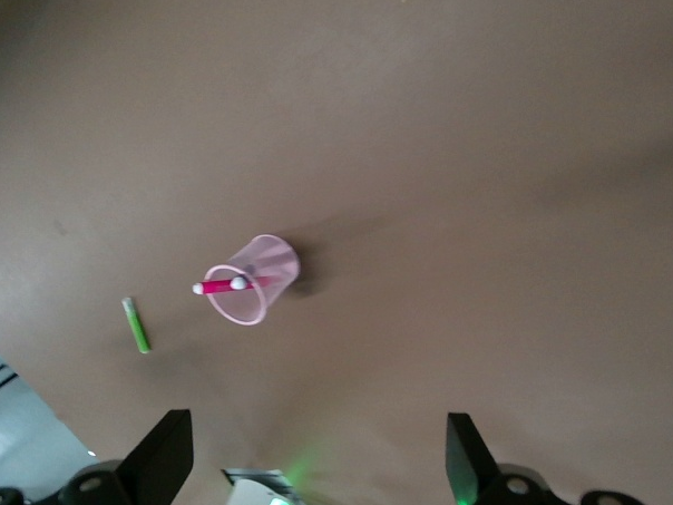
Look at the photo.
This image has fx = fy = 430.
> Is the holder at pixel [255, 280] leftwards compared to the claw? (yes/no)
Yes
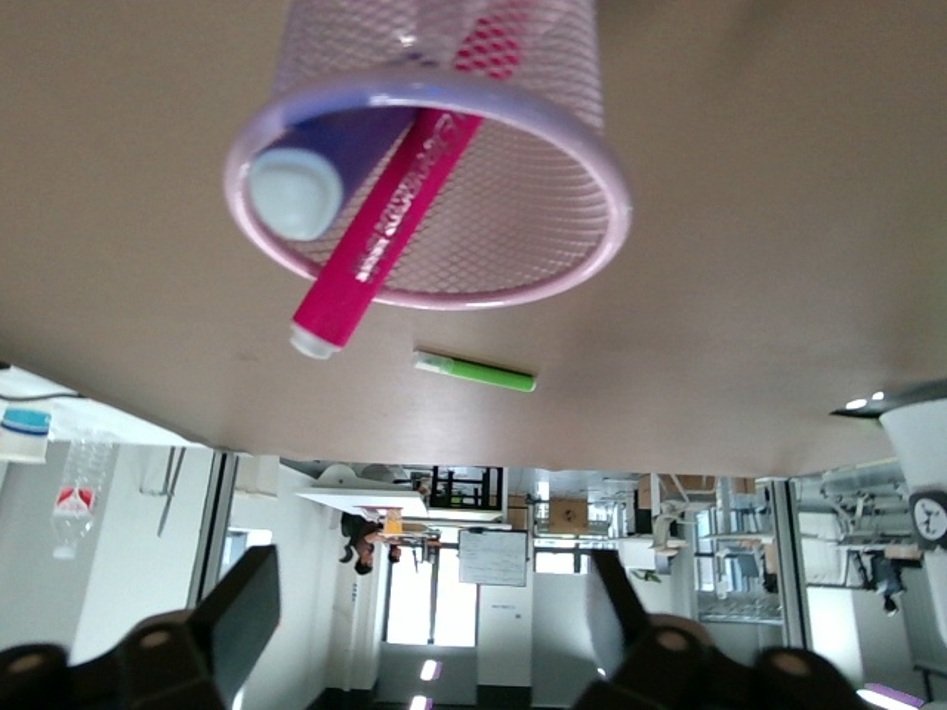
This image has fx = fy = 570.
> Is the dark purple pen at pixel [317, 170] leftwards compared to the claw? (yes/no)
Yes
